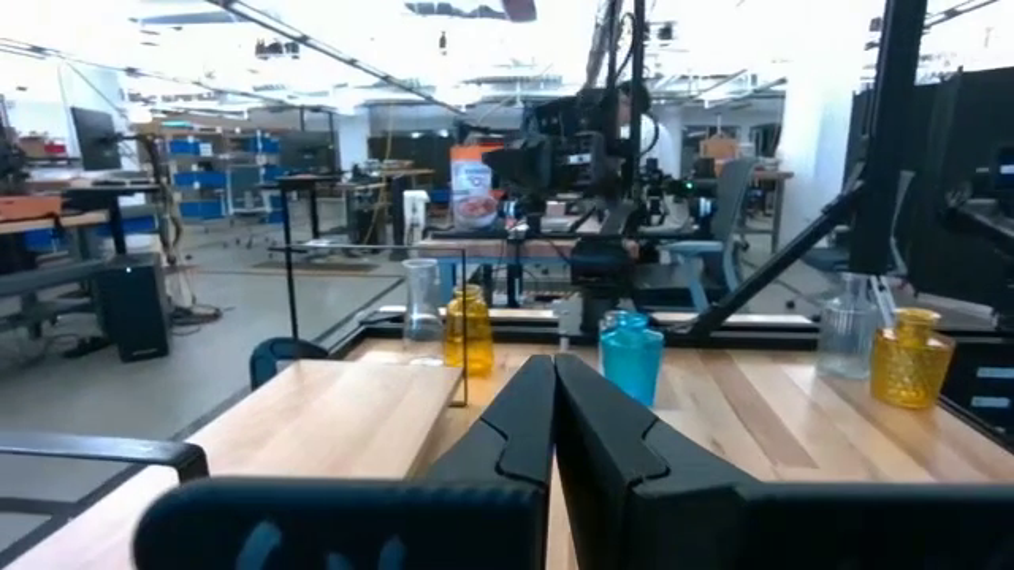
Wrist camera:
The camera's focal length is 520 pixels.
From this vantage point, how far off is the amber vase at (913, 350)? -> 558 mm
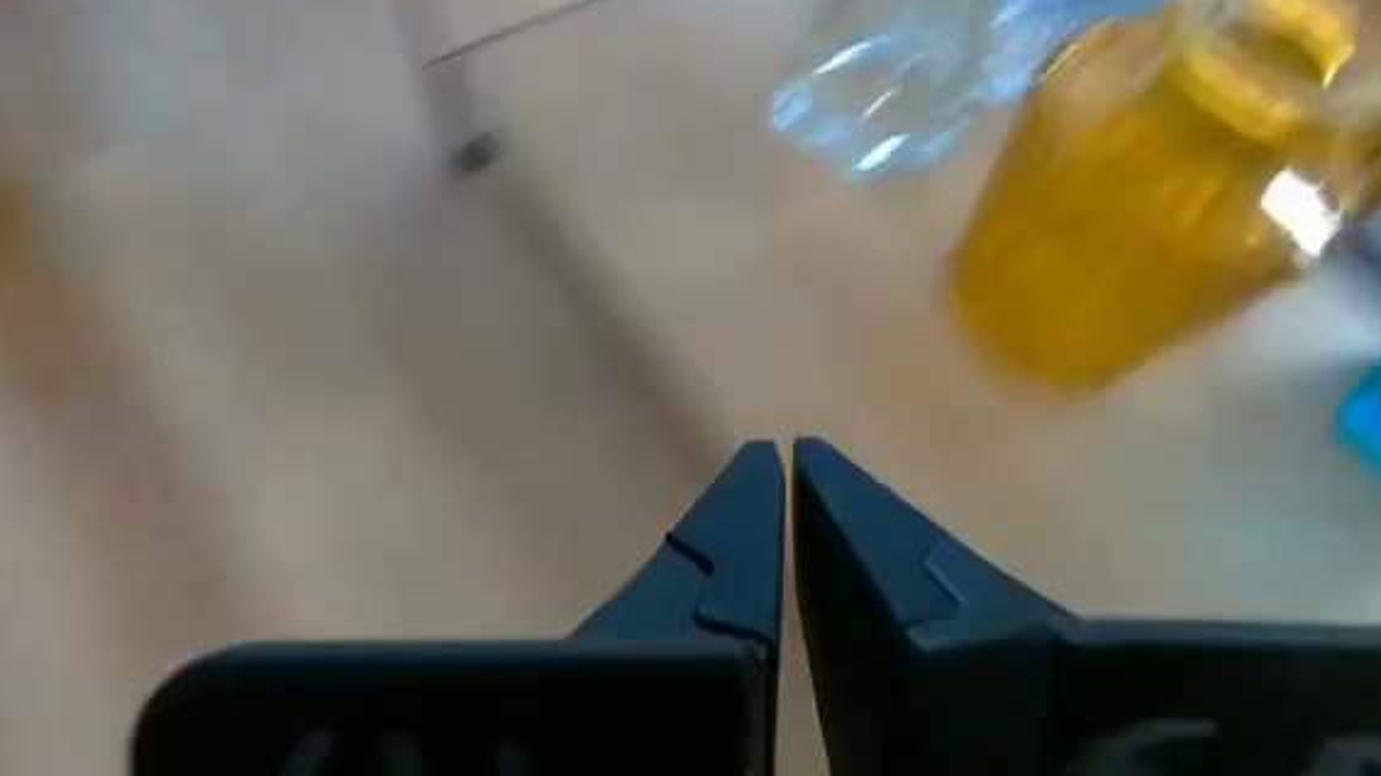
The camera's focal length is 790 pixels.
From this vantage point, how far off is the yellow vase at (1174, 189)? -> 155 mm
